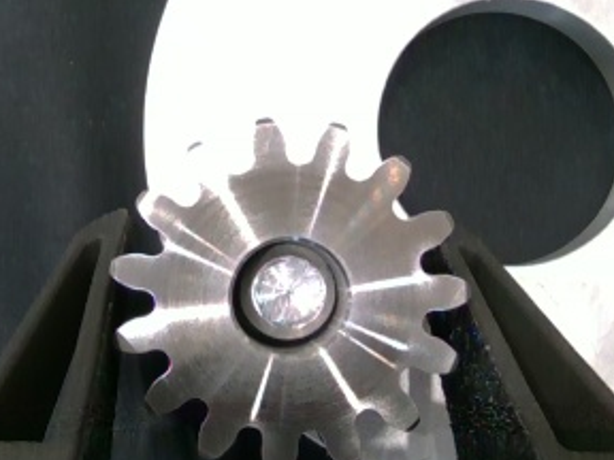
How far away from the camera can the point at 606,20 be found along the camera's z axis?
14.3cm

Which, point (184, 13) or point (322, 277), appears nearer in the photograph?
point (322, 277)

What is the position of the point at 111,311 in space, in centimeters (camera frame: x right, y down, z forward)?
(-2.8, 1.2, 9.6)

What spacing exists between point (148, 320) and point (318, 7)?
72 millimetres

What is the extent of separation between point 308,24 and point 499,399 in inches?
3.09

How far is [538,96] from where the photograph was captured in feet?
0.483

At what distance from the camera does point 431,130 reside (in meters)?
0.143

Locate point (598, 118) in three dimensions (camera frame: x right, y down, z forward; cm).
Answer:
(5.8, -2.2, 14.9)

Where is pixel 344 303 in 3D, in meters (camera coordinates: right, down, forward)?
(0.005, 0.010, 0.096)

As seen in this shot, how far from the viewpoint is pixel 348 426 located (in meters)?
0.094

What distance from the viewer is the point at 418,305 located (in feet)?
0.320

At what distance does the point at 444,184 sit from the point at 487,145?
1.2cm

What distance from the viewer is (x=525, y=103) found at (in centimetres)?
14.7

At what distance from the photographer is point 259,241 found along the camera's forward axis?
0.096 metres

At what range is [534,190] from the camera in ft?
0.479

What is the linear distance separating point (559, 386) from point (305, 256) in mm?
36

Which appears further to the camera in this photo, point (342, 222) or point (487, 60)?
point (487, 60)

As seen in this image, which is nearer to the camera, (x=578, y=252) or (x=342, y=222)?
(x=342, y=222)

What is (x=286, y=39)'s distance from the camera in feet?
0.438

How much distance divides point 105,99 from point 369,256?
6.7 cm
